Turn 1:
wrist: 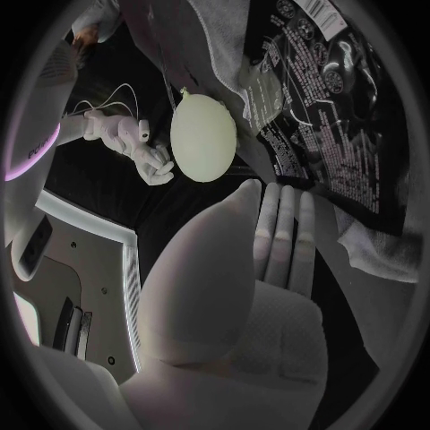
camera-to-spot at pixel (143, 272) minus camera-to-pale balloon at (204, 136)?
111.3cm
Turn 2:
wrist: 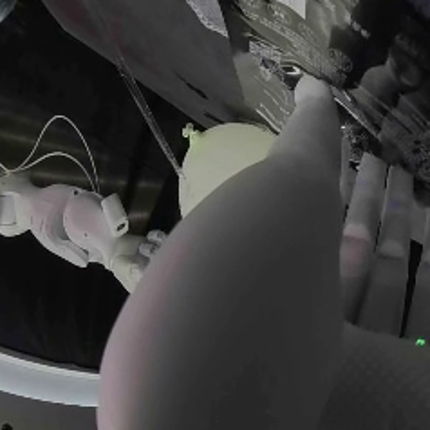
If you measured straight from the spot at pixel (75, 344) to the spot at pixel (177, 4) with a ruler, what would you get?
188.0cm
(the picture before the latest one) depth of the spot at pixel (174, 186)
128.8cm
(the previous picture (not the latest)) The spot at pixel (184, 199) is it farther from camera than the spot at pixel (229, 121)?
yes
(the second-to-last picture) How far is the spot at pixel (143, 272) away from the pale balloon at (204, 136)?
160.0cm
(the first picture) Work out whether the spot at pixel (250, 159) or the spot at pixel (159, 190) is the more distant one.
the spot at pixel (159, 190)
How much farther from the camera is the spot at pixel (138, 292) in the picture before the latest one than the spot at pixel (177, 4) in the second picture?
111.4cm
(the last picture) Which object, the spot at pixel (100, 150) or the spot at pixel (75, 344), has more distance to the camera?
the spot at pixel (75, 344)
